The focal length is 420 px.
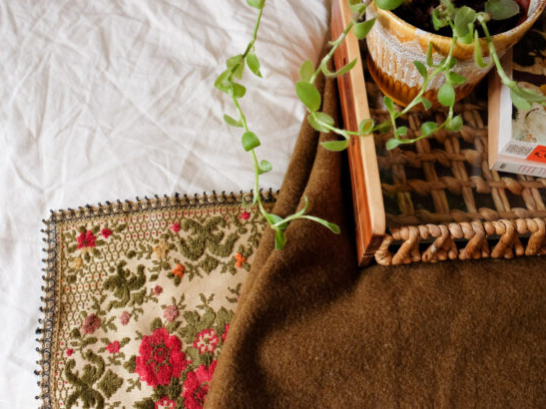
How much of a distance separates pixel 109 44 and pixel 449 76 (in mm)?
570

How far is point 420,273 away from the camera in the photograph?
1.66 ft

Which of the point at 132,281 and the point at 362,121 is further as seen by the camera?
the point at 132,281

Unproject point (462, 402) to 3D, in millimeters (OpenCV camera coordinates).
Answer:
(208, 217, 459)

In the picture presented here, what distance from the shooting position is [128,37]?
0.73 meters

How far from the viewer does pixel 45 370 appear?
1.84 ft

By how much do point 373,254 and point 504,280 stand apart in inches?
6.2

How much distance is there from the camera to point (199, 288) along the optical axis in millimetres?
592

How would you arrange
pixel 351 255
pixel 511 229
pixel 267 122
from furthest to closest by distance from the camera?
pixel 267 122 → pixel 351 255 → pixel 511 229

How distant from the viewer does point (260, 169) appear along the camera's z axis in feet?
1.44

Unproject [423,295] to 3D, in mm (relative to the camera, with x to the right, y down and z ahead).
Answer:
(176, 107, 489)

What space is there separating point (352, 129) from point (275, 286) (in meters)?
0.22

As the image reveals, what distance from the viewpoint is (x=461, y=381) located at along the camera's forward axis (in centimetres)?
46

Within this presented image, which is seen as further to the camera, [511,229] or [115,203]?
[115,203]

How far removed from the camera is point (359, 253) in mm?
523

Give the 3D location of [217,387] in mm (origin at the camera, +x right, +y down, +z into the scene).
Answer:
(-62, 204, 471)

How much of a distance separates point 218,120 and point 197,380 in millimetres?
382

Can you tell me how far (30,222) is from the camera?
62cm

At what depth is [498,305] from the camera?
1.58 feet

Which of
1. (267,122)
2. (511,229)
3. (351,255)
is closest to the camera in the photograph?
(511,229)

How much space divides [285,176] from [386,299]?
214 mm

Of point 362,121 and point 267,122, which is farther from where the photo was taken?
point 267,122

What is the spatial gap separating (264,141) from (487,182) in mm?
322
